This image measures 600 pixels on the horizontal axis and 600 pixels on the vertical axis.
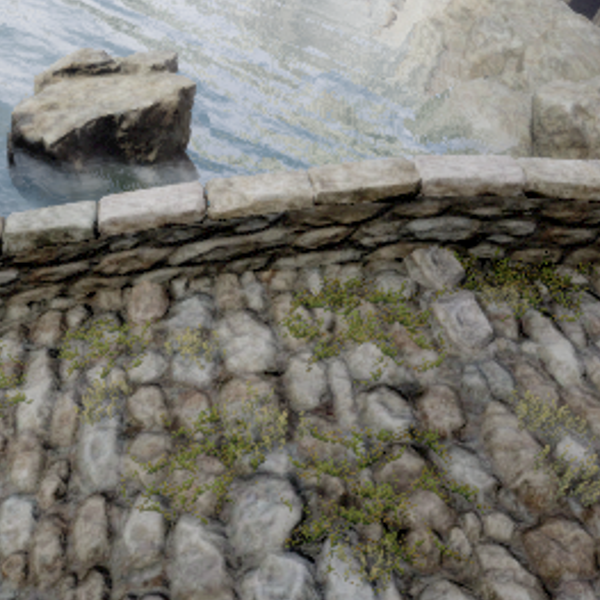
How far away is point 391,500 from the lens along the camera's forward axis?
3.70 metres

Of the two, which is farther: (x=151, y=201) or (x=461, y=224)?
(x=461, y=224)

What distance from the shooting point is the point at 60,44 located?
1975 cm

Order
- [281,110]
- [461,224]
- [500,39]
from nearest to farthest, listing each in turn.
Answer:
[461,224] < [281,110] < [500,39]

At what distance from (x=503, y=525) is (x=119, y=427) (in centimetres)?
218

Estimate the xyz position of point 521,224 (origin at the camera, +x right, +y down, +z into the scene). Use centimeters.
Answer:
(151, -48, 554)

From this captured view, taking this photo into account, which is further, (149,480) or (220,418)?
(220,418)

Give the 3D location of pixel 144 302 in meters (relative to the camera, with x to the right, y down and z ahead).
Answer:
(-1.12, 0.03, 5.10)

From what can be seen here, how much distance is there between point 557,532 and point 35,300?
378 cm

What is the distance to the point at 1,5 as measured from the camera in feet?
64.9

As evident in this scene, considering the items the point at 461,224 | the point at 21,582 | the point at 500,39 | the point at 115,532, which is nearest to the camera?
the point at 21,582

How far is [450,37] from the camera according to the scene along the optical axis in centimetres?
3337

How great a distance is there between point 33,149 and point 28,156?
0.36 meters

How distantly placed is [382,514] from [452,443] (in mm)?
656

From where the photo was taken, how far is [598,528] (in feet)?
12.3

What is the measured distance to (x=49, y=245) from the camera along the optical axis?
4.99m

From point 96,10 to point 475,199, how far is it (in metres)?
21.7

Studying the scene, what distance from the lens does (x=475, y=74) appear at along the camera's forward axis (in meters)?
31.2

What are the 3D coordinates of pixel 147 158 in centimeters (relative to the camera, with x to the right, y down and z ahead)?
(-266, -233, 1250)

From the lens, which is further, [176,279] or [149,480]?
[176,279]

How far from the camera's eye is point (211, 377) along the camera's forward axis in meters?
4.55

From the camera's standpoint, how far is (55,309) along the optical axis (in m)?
5.23

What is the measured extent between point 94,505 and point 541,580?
89.2 inches
